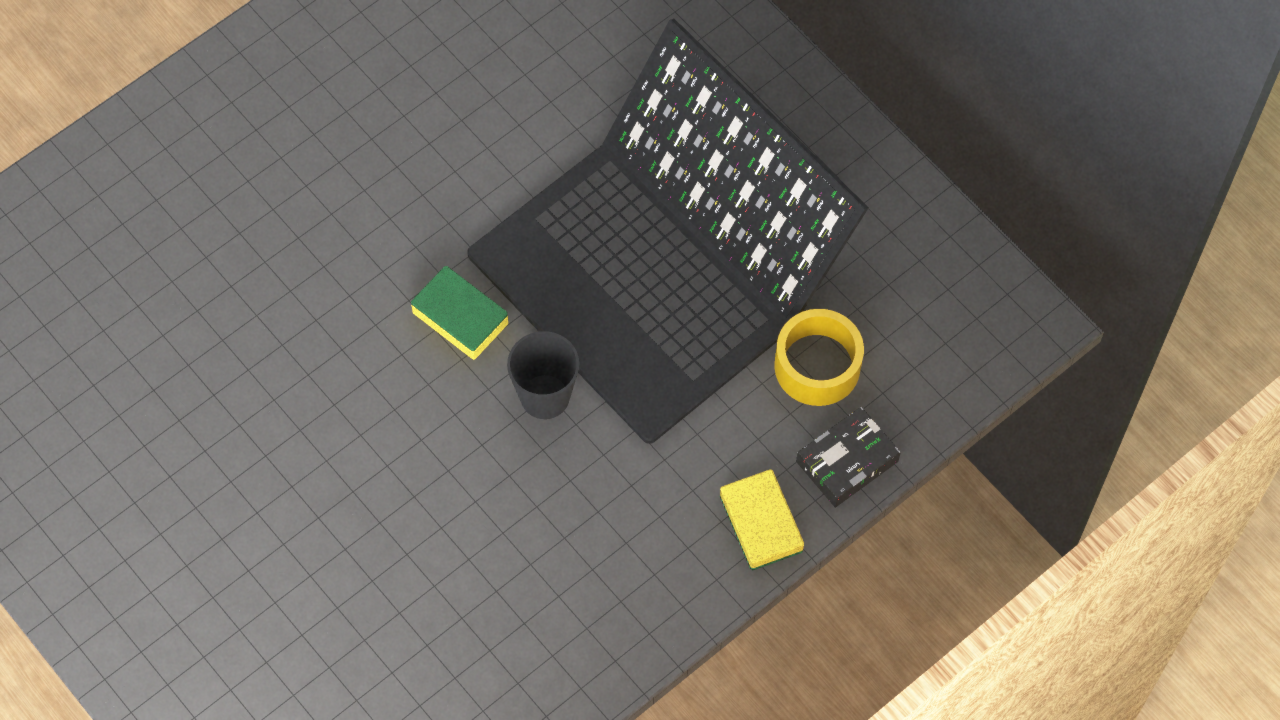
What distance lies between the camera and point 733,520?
2.99 meters

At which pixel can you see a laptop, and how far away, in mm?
(674, 240), 3136 mm

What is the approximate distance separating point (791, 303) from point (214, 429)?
0.64 meters

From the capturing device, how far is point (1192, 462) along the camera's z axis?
265.6cm

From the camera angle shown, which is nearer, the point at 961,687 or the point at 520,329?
the point at 961,687

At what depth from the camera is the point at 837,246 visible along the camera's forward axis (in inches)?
118.62

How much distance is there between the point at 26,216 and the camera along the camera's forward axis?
315.6 cm

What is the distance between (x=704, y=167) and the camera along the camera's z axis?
3099mm

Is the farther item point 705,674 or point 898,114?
point 705,674

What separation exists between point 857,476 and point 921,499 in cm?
100.2

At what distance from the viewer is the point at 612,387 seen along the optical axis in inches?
120.61

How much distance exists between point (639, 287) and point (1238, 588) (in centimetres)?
124.1

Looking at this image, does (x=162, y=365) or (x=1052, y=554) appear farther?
(x=1052, y=554)

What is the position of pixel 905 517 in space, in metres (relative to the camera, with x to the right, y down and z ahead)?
(0.374, 0.222, 3.978)

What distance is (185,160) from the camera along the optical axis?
318.7cm

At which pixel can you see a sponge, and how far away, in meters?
(459,312), 3.081 meters

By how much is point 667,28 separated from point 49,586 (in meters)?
0.89

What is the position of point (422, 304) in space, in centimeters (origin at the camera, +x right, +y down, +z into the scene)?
(-23.7, -6.1, 308.5)

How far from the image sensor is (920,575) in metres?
3.94
